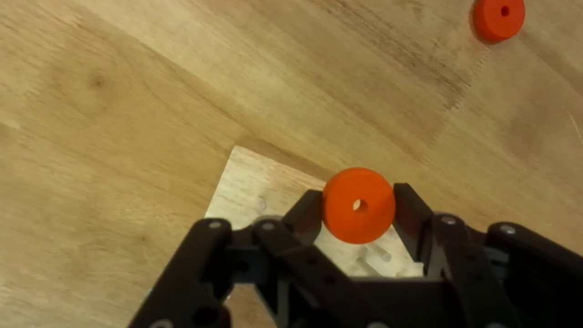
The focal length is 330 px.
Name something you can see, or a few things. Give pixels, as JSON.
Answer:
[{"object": "orange ring", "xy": [341, 220]}]

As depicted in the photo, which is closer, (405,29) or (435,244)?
(435,244)

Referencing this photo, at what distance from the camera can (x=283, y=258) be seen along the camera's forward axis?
0.10 metres

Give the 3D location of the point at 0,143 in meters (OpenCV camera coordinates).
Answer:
(-0.155, -0.012, 0.177)

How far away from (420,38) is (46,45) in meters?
0.23

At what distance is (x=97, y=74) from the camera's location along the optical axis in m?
0.18

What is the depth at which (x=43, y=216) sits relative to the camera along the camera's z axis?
18.6 centimetres

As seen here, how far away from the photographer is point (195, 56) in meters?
0.20

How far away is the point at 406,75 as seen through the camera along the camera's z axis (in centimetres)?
23.1

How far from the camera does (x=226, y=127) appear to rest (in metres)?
0.20

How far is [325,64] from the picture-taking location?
21.7cm

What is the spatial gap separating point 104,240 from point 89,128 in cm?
6.5

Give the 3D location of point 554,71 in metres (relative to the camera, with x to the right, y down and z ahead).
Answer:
(0.205, -0.074, 0.263)

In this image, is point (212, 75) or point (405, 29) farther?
point (405, 29)

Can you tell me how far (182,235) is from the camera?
20.5cm

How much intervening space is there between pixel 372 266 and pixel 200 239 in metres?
0.15

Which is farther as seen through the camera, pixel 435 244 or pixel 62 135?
pixel 62 135

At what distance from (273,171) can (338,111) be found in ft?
0.20
